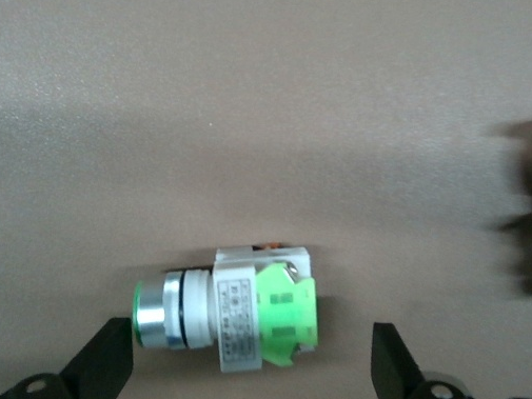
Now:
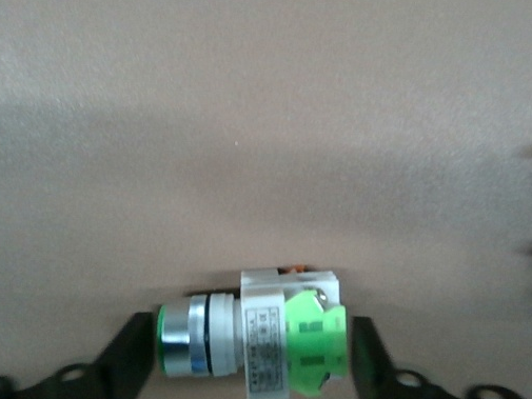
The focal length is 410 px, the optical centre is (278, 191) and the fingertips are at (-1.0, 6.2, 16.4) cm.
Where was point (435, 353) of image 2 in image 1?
[408, 327]
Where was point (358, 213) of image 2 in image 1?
[331, 191]
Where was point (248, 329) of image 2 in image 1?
[220, 301]
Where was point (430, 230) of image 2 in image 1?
[401, 207]
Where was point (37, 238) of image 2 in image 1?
[22, 228]
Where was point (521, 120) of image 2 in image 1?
[488, 100]
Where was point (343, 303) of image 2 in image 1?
[314, 277]
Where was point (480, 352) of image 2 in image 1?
[452, 326]
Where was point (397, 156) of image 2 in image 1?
[368, 136]
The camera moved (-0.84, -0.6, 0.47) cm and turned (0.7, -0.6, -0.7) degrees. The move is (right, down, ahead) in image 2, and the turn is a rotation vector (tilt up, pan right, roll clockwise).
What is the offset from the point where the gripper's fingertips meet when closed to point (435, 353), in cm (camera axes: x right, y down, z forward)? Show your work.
In image 1: (408, 327)
Lens distortion: small
Corrected for the turn = (408, 327) rotated by (-0.7, 0.6, 0.7) degrees = (412, 335)
Disparity in x = 412 − 435 = -23 px
Pixels from centre = 412 − 278 = 134 px
Depth = (focal length × move right − pixels from centre × move ahead) ÷ disparity = (410 × (-0.84) − 134 × 0.47) ÷ (-23) = (-344.4 − 62.98) ÷ (-23) = -407.38 ÷ (-23) = 17.7 cm
Right of the camera = (x − centre x) × depth ÷ focal length = (435 − 278) × 17.7 ÷ 410 = 6.8 cm
Down from the camera = (y − centre y) × depth ÷ focal length = (353 − 191) × 17.7 ÷ 410 = 7.0 cm
Offset = (right, down, depth) − fingertips = (6.8, 7.0, 17.7) − (-1.0, 6.2, 16.4) = (7.8, 0.8, 1.3) cm
Between the fingers? no
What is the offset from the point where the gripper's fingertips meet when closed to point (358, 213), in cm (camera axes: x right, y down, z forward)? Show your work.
In image 1: (331, 191)
Lens distortion: small
Corrected for the turn = (331, 191) rotated by (-0.7, 0.6, 0.7) degrees = (335, 197)
Disparity in x = 335 − 358 = -23 px
Pixels from centre = 335 − 278 = 57 px
Depth = (focal length × move right − pixels from centre × move ahead) ÷ disparity = (410 × (-0.84) − 57 × 0.47) ÷ (-23) = (-344.4 − 26.79) ÷ (-23) = -371.19 ÷ (-23) = 16.1 cm
Right of the camera = (x − centre x) × depth ÷ focal length = (358 − 278) × 16.1 ÷ 410 = 3.1 cm
Down from the camera = (y − centre y) × depth ÷ focal length = (213 − 191) × 16.1 ÷ 410 = 0.9 cm
Offset = (right, down, depth) − fingertips = (3.1, 0.9, 16.1) − (-1.0, 6.2, 16.4) = (4.1, -5.3, -0.3) cm
Between the fingers? no
